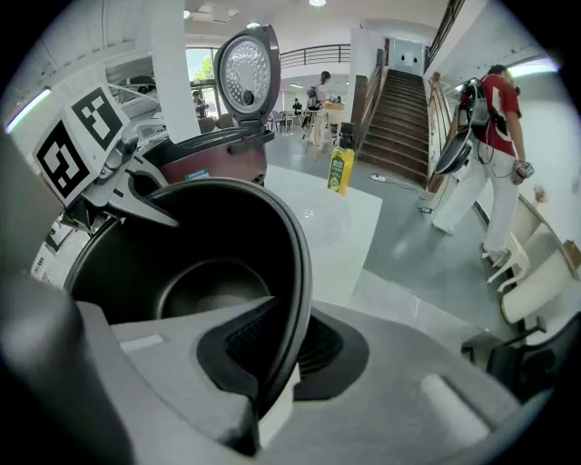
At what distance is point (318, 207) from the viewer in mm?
368

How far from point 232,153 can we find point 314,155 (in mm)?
2341

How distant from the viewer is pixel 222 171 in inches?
10.03

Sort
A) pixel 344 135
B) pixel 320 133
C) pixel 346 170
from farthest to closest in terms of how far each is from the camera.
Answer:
pixel 320 133, pixel 346 170, pixel 344 135

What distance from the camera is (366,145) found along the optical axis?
195.9cm

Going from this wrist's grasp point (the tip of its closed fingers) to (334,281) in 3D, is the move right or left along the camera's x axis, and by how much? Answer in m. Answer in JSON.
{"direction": "right", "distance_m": 0.091}

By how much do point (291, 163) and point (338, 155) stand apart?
1.999 meters

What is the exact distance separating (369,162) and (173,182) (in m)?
2.543

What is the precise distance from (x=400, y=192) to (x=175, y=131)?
8.015 feet

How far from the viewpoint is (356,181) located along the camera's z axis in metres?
1.538

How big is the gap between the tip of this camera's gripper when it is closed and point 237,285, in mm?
100

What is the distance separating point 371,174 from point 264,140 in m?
1.891

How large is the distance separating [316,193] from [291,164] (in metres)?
1.851

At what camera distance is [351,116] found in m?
1.542

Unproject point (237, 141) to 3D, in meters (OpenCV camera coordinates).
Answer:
(-0.101, -0.179, 0.244)

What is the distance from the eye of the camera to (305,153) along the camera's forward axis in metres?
2.362

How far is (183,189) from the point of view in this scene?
15.1cm

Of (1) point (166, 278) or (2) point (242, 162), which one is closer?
(1) point (166, 278)

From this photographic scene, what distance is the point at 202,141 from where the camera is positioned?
361 millimetres

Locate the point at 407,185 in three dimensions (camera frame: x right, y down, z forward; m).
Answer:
(1.635, -0.585, 1.461)

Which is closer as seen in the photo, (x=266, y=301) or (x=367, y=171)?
(x=266, y=301)

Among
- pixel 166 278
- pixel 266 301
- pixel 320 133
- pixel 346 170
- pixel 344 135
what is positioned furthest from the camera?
pixel 320 133

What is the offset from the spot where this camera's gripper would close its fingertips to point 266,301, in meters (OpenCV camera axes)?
(-0.008, 0.001, -0.011)

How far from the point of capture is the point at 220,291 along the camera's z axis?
174mm

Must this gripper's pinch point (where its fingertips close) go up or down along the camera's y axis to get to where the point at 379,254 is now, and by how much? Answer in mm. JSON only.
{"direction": "down", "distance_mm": 128}

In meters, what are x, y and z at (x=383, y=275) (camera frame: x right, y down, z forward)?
(0.613, 0.297, 0.737)

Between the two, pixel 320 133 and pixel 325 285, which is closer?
pixel 325 285
